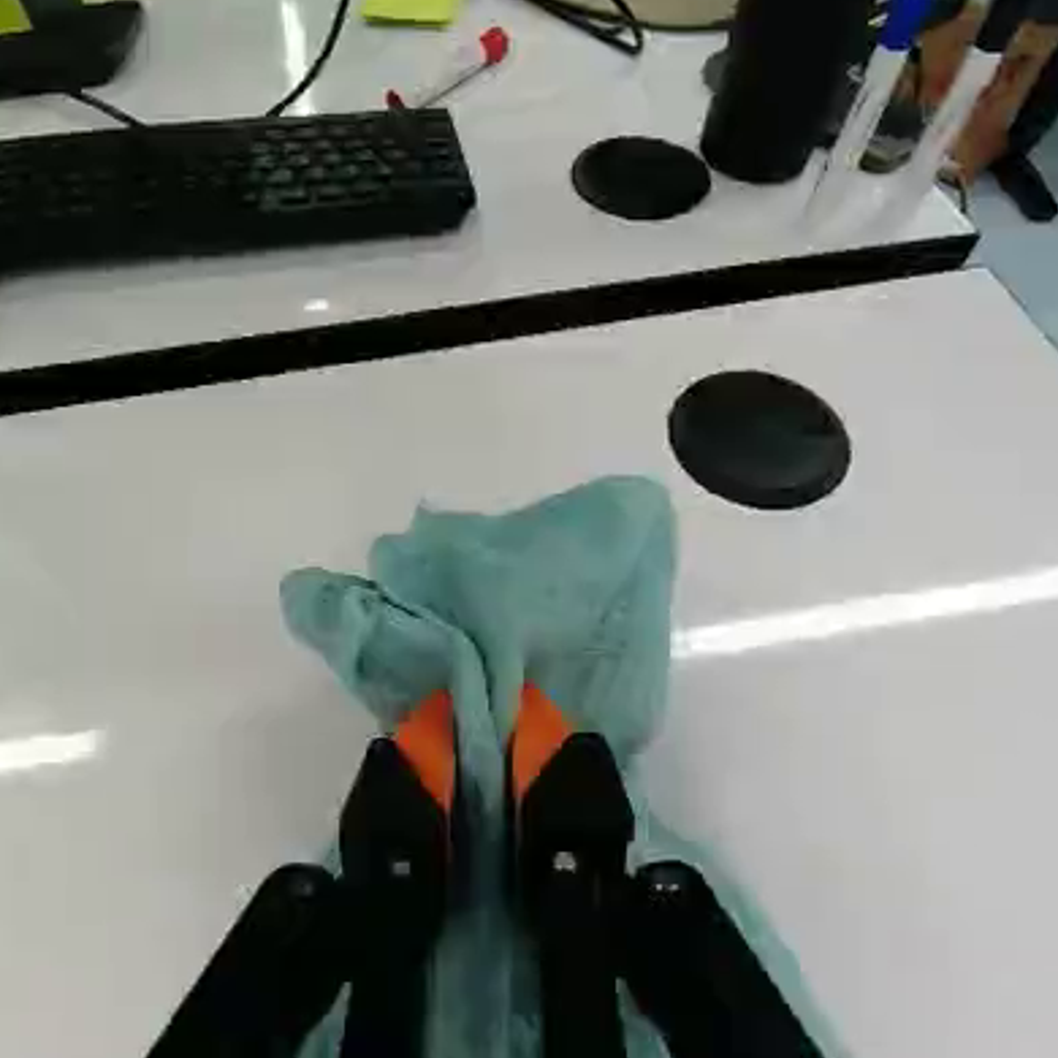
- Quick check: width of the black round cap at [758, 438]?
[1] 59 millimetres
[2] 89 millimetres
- 2
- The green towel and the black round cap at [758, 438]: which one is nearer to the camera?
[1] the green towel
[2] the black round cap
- 1
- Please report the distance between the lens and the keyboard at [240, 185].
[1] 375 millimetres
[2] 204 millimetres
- 1
